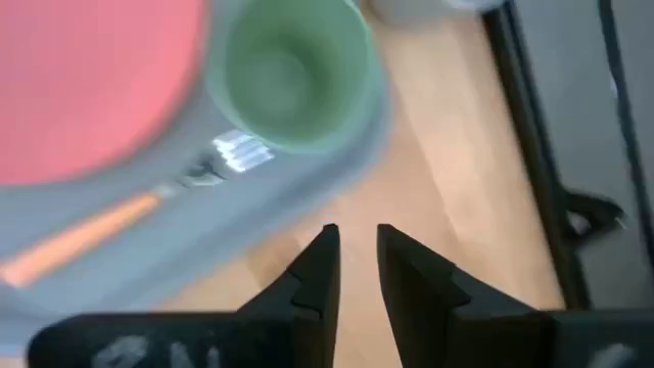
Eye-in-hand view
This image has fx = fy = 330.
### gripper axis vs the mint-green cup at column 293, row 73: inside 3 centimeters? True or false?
false

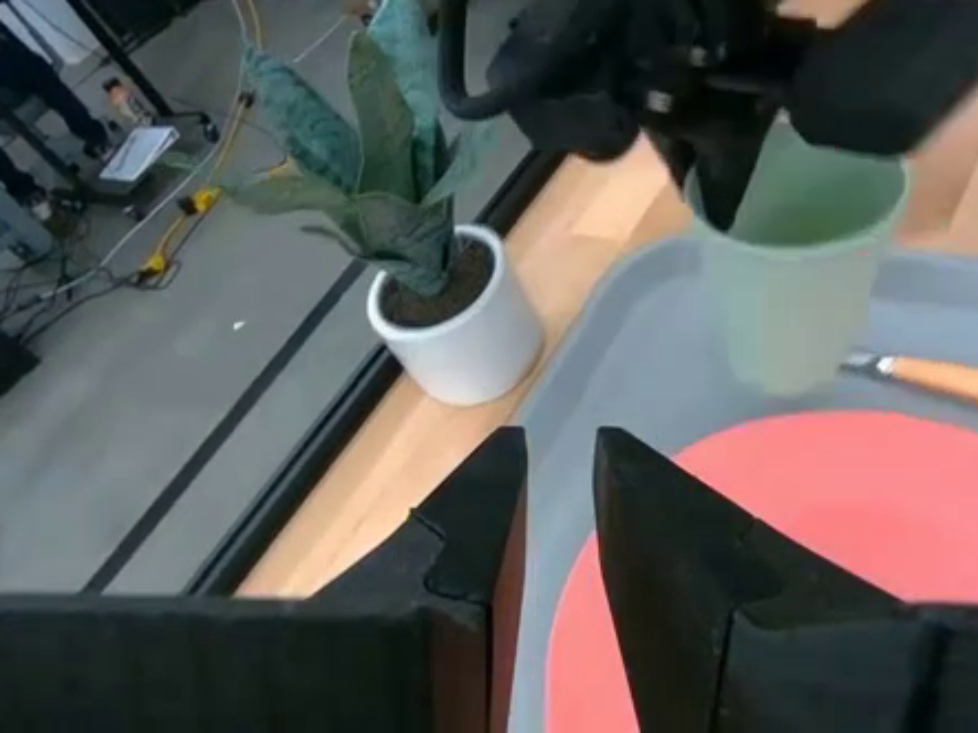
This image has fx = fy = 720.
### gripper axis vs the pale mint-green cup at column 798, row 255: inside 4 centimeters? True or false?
false

